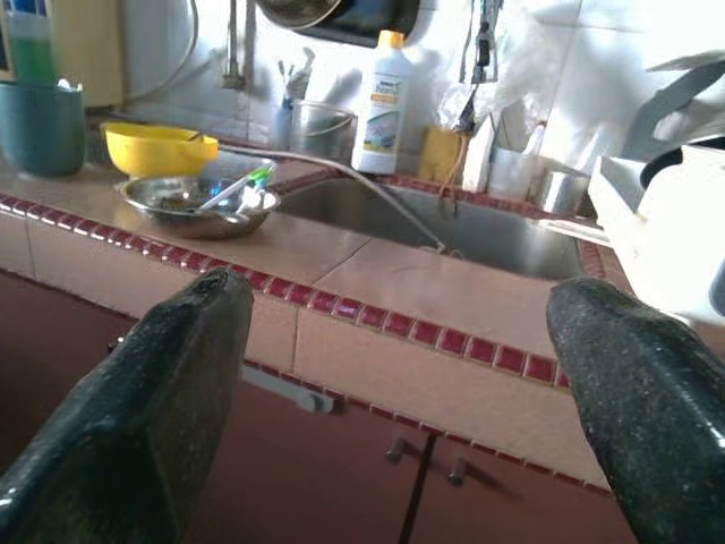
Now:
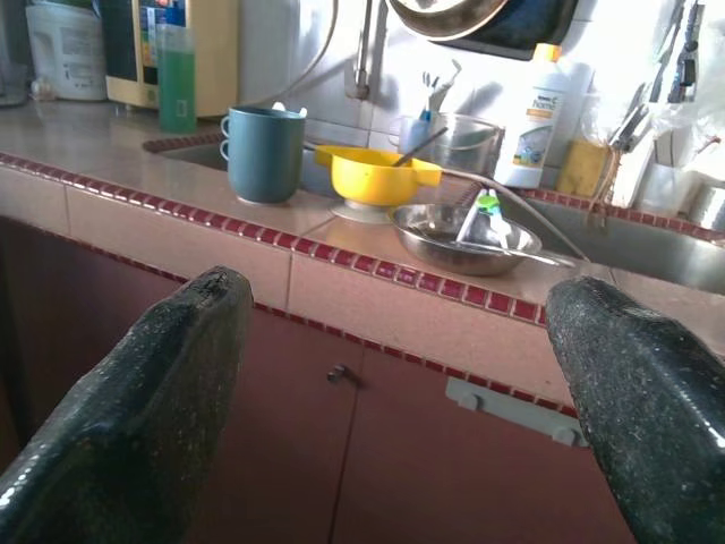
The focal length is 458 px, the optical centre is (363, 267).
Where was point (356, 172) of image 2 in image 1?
[122, 145]
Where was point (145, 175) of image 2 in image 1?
out of view
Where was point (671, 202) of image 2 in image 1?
[518, 186]
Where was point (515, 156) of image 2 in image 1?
[365, 142]
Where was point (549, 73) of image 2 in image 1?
[388, 58]
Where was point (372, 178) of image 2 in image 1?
[131, 150]
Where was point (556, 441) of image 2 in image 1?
[301, 407]
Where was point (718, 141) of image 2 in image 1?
[544, 123]
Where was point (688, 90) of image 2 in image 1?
[485, 69]
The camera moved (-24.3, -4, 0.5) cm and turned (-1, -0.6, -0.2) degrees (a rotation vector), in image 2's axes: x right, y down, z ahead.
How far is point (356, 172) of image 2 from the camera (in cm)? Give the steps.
Same point in image 1: (122, 145)
Lens distortion: small
Corrected for the turn = (122, 145) rotated by (1, 0.6, 0.2) degrees = (127, 136)
Parallax in x = 127 - 356 = -229 px
Pixels from centre = 127 - 363 = -236 px
Depth = (focal length * move right - pixels from centre * move ahead) / parallax = (458 * (-24.3) - (-236) * 0.5) / (-229) = (-11129.4 - (-118)) / (-229) = -11011.4 / (-229) = 48.1 cm
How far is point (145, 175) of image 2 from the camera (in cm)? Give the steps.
Same point in image 1: out of view, so can't triangulate
Estimated depth: about 54.2 cm
